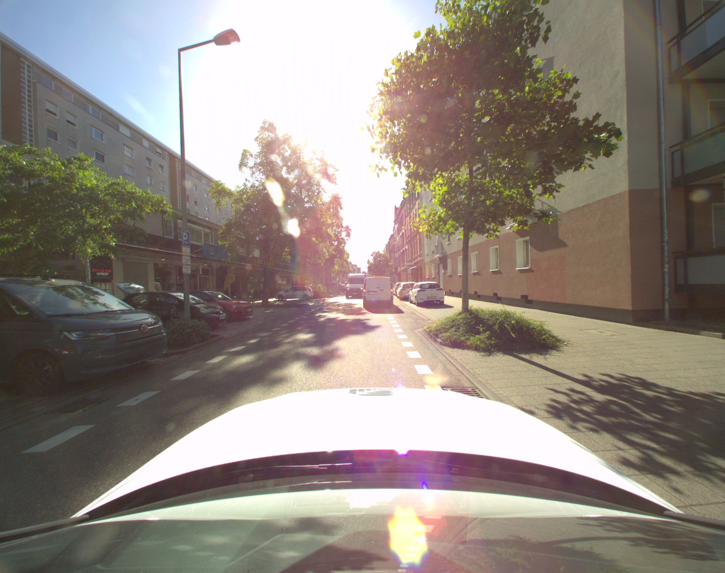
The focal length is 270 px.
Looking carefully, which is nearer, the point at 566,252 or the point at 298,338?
the point at 298,338

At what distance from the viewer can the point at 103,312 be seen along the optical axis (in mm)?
5086

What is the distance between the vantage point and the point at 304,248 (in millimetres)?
26232

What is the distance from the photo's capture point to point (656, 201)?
7.43 meters

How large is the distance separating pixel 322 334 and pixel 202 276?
1986 cm

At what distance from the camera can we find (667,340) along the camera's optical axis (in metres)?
5.81

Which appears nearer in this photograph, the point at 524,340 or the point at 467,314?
the point at 524,340

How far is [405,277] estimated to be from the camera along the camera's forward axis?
53392 millimetres

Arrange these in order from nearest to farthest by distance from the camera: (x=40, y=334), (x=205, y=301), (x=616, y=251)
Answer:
1. (x=40, y=334)
2. (x=616, y=251)
3. (x=205, y=301)

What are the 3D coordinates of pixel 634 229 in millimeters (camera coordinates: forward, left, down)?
(7437, -7307, -1511)

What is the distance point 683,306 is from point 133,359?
13.2 meters

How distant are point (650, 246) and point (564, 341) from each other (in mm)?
4048

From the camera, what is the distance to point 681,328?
645 cm

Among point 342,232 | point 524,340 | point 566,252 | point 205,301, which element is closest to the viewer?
point 524,340

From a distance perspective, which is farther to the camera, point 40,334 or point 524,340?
point 524,340

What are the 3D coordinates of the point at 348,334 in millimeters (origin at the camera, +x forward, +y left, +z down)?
(8162, 574, 1482)

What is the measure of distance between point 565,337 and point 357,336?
529 cm

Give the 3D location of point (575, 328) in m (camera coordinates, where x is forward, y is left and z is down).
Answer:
(7.52, -5.76, 1.19)

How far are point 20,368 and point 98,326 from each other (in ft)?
3.87

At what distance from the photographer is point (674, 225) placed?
7.44 meters

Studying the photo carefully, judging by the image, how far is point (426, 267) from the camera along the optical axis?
33.1 meters

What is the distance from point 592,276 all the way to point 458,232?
4.62 metres

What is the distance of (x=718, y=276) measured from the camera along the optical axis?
6471 millimetres
